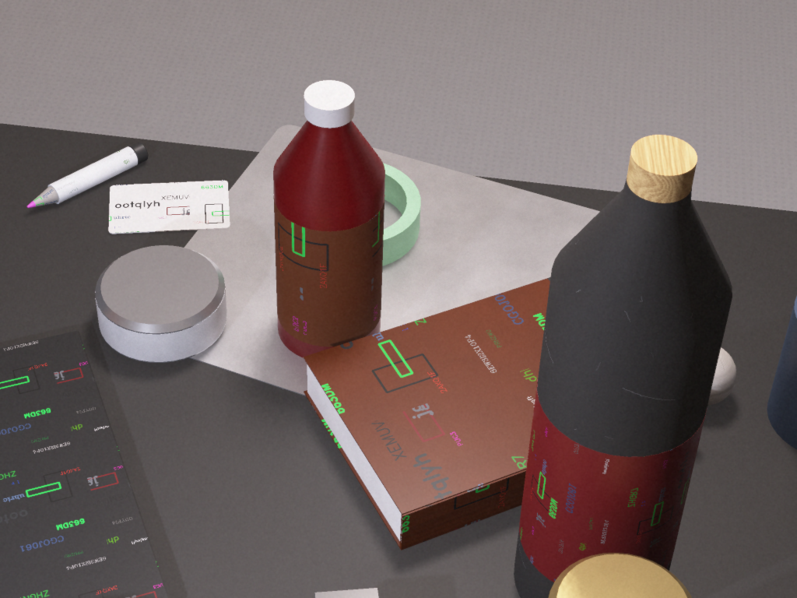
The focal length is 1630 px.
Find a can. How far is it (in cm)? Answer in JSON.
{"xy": [161, 304], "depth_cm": 105.8}
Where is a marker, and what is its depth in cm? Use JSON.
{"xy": [92, 175], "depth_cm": 118.9}
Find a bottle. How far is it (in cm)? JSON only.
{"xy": [328, 226], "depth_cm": 99.2}
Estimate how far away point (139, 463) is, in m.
1.005
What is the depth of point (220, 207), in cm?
118.4
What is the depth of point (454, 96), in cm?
257.0
